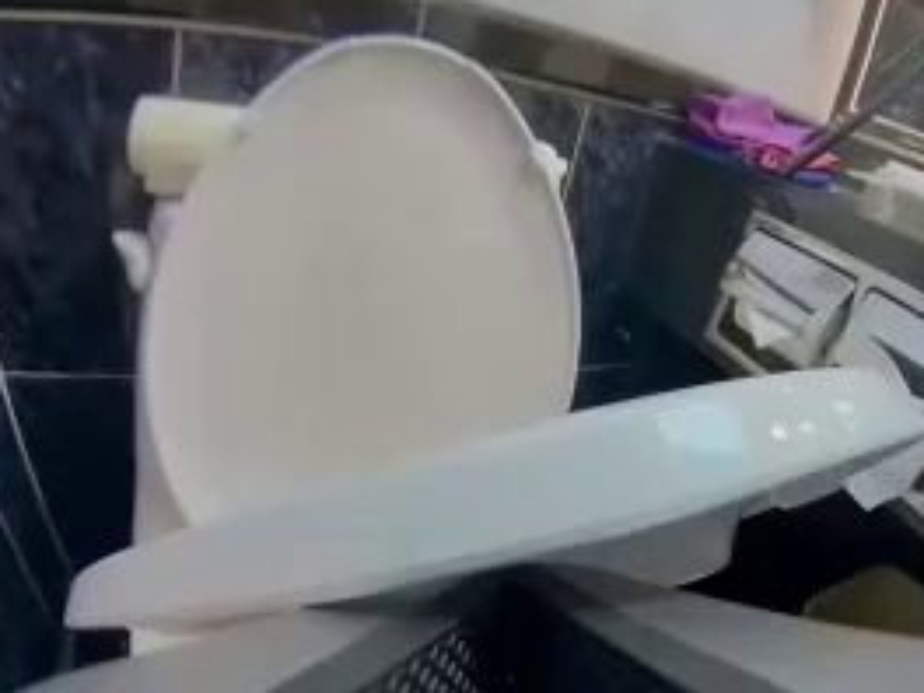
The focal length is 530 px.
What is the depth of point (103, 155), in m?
0.45
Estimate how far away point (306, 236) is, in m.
0.37
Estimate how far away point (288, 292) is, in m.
0.37
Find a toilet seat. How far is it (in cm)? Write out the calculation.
Pixel: (551, 495)
Opposite edges: (482, 438), (509, 565)
Span in the image = sqrt((509 - 482)^2 + (565 - 438)^2) = 130 px
True span: about 2.2 cm
Depth = focal length * true span / span in the image = 530 * 2.2 / 130 = 9.0 cm
